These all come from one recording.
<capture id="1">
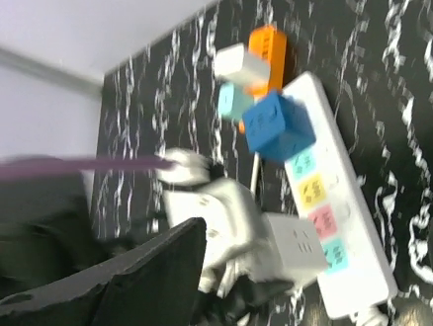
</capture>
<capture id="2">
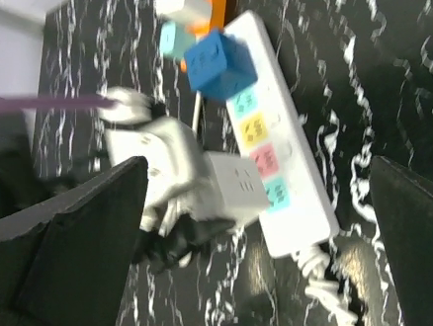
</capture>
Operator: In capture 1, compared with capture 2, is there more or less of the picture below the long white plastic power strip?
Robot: less
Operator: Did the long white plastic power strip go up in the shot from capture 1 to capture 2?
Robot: yes
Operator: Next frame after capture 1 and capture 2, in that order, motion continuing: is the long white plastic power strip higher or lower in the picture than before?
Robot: higher
